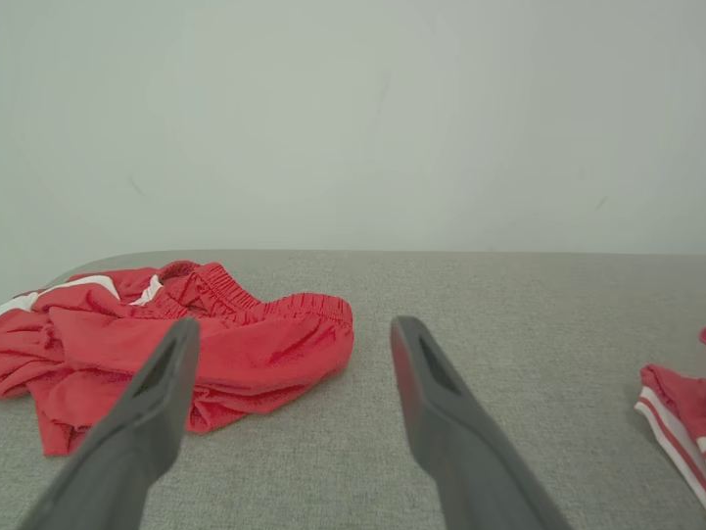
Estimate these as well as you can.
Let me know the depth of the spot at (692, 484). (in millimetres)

224 mm

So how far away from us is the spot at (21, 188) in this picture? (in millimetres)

624 mm

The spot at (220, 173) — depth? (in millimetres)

611 mm

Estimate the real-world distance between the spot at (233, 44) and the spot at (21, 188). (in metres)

0.360 m

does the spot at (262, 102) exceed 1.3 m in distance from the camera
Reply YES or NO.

NO

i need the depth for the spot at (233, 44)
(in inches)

21.9 in

